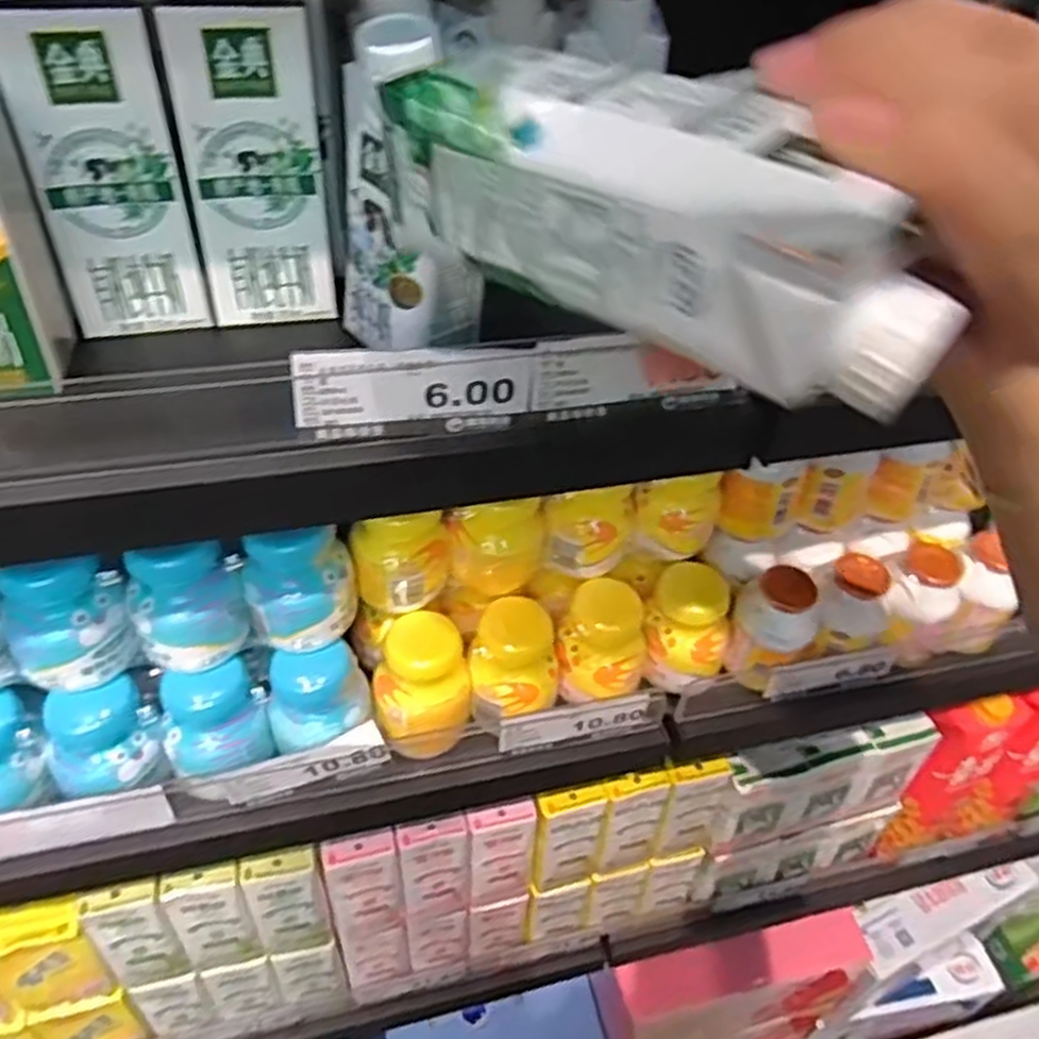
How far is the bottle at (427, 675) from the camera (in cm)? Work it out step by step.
Edges: (421, 609), (421, 759)
Actual size ~ 8.6 cm
Size in the image = 759 - 609 = 150 px
Focal length ~ 810 px
Depth = focal length * actual size / size in the image = 810 * 8.6 / 150 = 46.4 cm
